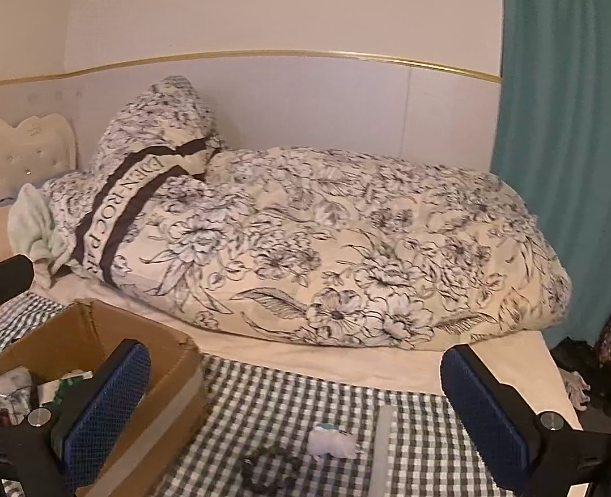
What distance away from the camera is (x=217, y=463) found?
39.5 cm

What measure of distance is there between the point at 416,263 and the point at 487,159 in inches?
28.82

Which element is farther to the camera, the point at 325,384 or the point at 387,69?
the point at 387,69

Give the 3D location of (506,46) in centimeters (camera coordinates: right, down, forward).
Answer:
(71.9, -71.1, 94.0)

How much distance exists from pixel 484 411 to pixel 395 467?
414 mm

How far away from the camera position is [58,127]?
141.8 cm

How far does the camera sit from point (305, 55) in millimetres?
1141

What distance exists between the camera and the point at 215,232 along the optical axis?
0.659 metres

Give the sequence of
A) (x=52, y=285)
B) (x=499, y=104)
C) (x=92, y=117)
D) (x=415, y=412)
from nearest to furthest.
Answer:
(x=415, y=412)
(x=52, y=285)
(x=499, y=104)
(x=92, y=117)

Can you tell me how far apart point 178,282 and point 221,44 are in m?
1.049

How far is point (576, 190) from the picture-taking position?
1.079 m

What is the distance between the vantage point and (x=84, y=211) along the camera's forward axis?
26.12 inches

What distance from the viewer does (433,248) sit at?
66.8 cm

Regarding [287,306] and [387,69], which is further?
[387,69]

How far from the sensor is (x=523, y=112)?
1.038 meters

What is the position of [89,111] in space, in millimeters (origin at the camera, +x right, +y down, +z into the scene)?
(-1114, -705, 1459)

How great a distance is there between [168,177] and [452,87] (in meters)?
0.966

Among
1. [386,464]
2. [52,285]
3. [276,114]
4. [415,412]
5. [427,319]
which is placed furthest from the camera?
[276,114]

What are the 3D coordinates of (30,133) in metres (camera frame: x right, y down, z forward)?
(-1.336, -0.559, 1.249)

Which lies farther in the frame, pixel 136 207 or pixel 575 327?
pixel 575 327

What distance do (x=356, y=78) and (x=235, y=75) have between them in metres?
0.471

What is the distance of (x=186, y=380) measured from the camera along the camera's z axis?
389mm

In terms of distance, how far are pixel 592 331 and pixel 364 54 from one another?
5.620ft
